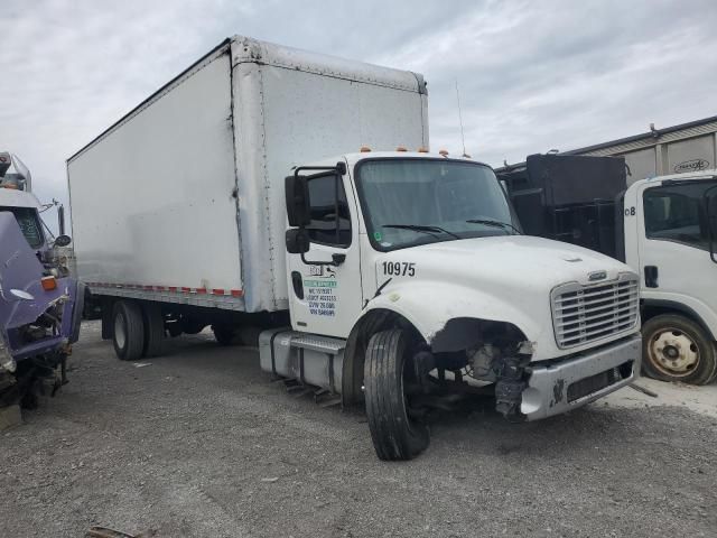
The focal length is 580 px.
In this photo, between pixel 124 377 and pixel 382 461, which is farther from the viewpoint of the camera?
pixel 124 377

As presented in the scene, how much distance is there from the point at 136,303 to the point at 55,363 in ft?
10.6

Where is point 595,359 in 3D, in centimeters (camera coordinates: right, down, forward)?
(161, 61, 397)

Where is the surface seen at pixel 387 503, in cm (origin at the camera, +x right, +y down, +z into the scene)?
(18, 147, 365)

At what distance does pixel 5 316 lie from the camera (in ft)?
18.1

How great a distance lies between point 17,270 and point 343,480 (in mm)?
4123

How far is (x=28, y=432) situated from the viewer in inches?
219

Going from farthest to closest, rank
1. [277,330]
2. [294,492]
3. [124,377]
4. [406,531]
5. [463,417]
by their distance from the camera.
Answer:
[124,377] → [277,330] → [463,417] → [294,492] → [406,531]

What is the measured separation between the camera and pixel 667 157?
25.1 ft

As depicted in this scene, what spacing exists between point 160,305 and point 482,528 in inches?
277

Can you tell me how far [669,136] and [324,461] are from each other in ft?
20.4

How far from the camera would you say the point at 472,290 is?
3998 millimetres

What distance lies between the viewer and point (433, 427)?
197 inches

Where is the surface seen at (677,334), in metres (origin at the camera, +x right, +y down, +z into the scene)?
(3.23, 0.66, 5.91)

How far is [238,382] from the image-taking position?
23.7 feet

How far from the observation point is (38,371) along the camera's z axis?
6.08 m

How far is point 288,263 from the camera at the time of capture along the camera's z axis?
5.70 metres

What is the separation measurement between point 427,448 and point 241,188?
3.07 metres

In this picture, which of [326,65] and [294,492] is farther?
[326,65]

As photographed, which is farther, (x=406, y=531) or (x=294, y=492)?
(x=294, y=492)

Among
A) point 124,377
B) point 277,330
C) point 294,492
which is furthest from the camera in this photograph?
point 124,377

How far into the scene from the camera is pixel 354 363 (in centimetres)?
495

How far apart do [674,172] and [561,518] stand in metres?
5.78
